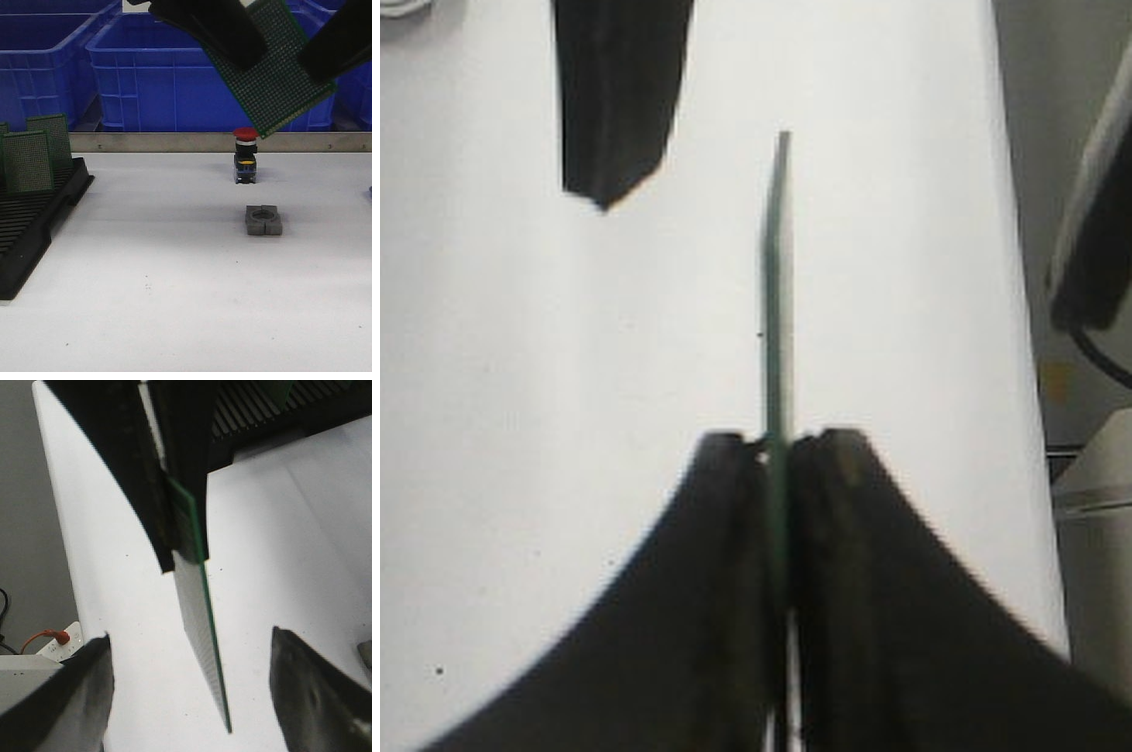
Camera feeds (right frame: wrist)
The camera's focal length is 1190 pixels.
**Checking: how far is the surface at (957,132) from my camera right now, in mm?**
Roughly 372 millimetres.

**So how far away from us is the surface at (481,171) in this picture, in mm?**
That's 350 millimetres.

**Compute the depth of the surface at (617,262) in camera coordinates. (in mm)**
Looks like 347 millimetres.

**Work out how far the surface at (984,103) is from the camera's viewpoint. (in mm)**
376 millimetres or so.

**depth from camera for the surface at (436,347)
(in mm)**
It's about 334 millimetres away.

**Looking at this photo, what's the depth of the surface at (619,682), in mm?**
That's 78 millimetres.

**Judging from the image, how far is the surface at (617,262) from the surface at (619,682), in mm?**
Looks like 276 millimetres.

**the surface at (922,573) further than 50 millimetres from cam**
yes

